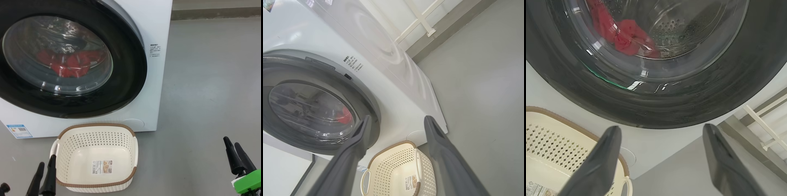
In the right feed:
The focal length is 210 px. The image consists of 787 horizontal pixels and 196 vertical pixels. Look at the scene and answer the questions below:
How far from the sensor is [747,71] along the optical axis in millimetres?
382

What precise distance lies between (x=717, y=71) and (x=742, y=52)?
5.8 cm

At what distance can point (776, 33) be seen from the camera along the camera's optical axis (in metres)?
0.337

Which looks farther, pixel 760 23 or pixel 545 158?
pixel 545 158

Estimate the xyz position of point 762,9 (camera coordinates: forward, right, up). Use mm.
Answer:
(340, 179, 150)

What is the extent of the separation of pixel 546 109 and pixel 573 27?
0.195 m

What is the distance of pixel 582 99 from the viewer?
1.411 feet

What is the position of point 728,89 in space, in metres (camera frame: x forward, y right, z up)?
(0.403, 0.145, 0.017)

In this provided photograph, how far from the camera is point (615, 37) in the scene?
43.8 cm

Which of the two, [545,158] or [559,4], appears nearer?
[559,4]

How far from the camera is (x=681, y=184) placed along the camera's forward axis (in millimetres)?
870

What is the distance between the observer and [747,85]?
1.260ft

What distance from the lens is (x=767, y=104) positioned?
4.938 ft

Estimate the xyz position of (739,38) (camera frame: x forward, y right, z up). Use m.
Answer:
(0.377, 0.154, 0.110)

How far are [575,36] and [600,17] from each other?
62 mm

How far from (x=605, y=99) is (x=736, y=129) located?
1.338 metres

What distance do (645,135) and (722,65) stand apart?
25.6cm

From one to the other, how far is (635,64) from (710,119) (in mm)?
200

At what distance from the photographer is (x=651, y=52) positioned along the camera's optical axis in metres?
0.457

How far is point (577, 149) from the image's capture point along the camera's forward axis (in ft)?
1.765
